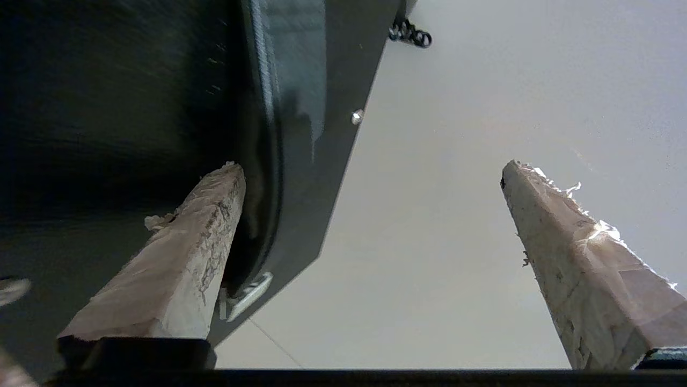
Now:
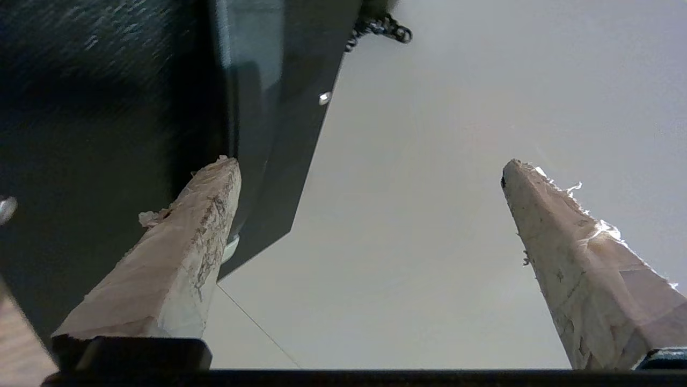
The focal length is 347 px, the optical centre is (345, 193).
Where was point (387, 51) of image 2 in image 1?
[408, 58]
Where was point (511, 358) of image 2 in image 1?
out of view
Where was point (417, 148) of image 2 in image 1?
[444, 157]
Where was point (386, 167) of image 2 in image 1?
[412, 179]
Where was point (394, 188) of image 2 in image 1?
[421, 201]
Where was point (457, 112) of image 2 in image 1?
[486, 118]
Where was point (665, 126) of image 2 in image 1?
out of view
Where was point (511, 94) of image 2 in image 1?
[545, 97]
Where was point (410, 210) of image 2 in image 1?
[439, 224]
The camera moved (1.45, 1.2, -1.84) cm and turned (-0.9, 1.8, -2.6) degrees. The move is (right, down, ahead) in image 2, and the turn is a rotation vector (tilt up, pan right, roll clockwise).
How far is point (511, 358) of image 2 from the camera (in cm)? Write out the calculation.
Match in image 1: out of view, so can't triangulate
Depth ~ 35.4 cm
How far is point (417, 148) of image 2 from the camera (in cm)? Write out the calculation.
Match in image 1: (444, 157)
Lens distortion: small
With the camera's turn undone = (444, 157) rotated by (0.9, -1.8, 2.6) degrees = (434, 156)
Parallax in x = 434 - 417 = 17 px
Pixels from centre = 434 - 345 = 89 px
Depth = (focal length * move right - pixels from centre * move ahead) / parallax = (347 * 1.45 - 89 * (-1.84)) / 17 = (503.15 - (-163.76)) / 17 = 666.91 / 17 = 39.2 cm
